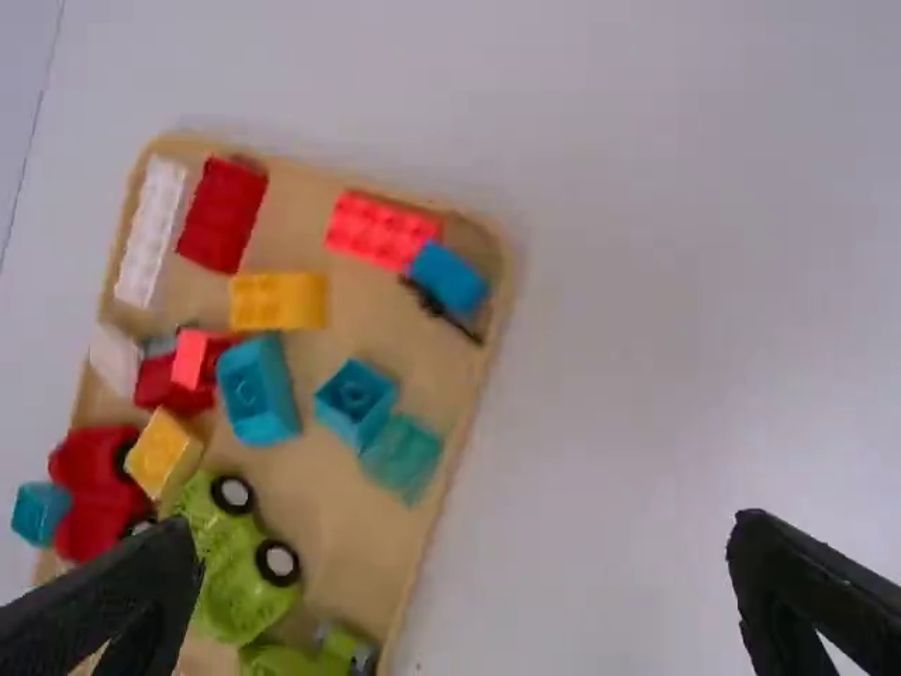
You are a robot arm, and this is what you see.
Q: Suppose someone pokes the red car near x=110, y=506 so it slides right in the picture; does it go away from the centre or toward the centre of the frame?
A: toward the centre
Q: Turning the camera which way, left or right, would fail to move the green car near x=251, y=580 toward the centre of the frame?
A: right
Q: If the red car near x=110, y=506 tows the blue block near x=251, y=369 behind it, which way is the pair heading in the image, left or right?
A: left
